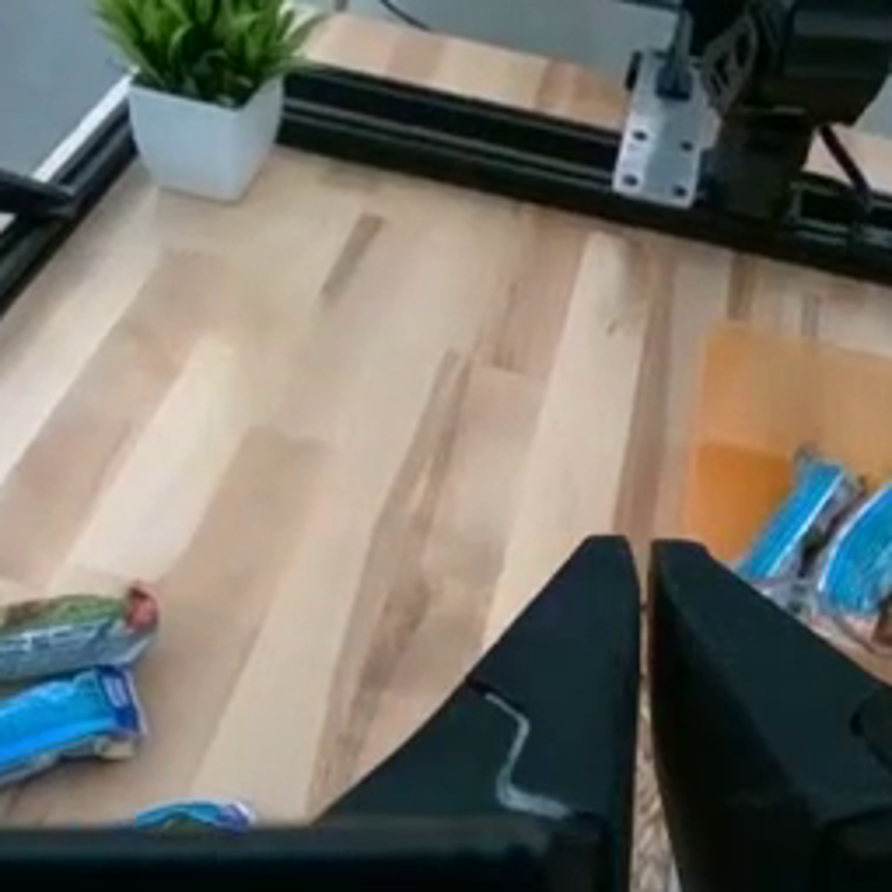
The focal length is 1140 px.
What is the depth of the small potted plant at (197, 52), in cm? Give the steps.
Physical size ~ 9.6 cm
Edges: (135, 73), (309, 17)
Size in the image = sqrt((309 - 135)**2 + (73 - 17)**2) = 183 px
Depth = focal length * physical size / size in the image = 1140 * 9.6 / 183 = 59.8 cm
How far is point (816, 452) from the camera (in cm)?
55.7
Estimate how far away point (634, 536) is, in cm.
51.9
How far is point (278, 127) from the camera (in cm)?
66.7
